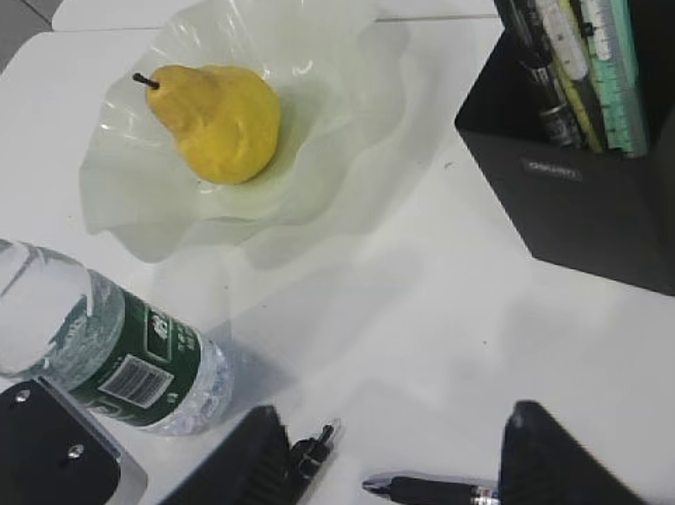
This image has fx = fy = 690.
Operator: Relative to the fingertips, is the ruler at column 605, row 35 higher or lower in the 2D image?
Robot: higher
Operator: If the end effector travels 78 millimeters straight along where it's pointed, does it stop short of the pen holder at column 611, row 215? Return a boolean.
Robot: true
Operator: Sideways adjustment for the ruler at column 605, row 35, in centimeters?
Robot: 8.2 centimeters right
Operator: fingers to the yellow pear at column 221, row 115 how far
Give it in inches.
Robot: 13.0 inches
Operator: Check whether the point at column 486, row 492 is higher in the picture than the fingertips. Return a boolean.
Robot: false
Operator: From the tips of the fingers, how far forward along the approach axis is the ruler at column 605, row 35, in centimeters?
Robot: 16.4 centimeters
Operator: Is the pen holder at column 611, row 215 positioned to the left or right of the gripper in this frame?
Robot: right
